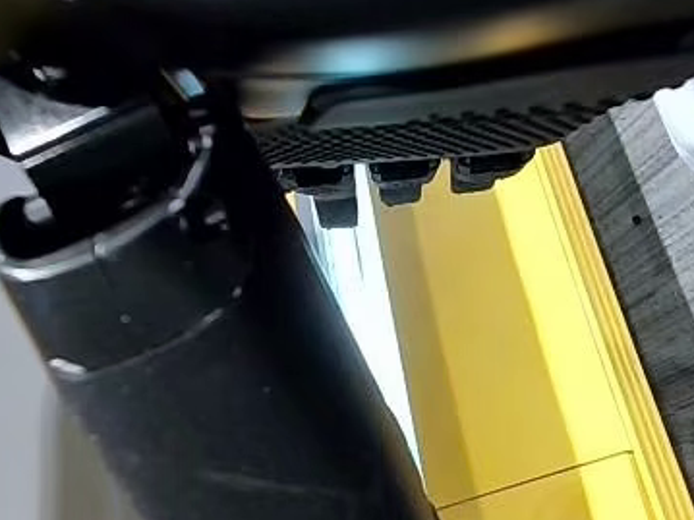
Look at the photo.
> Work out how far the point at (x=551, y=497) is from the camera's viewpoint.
69.7 centimeters.
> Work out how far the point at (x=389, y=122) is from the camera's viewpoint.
7.3 centimeters.
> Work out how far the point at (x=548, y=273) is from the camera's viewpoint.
72.9 centimeters.
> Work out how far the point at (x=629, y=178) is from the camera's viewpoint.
83.4 centimeters.
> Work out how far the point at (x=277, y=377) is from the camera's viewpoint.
6.6 centimeters.
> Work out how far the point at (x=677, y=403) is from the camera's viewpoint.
74.6 centimeters.
